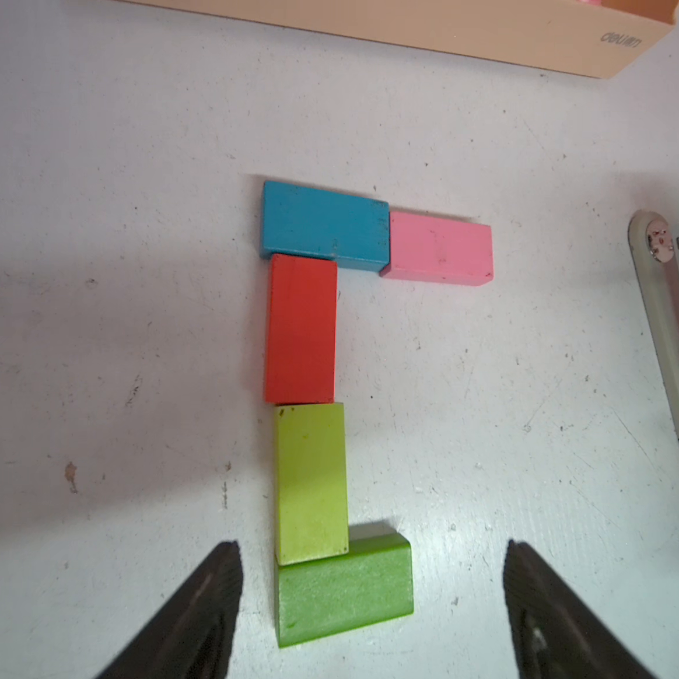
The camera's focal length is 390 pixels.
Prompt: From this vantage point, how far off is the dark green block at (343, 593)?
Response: 0.164 m

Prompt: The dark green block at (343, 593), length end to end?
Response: 0.059 m

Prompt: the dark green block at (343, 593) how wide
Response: 0.031 m

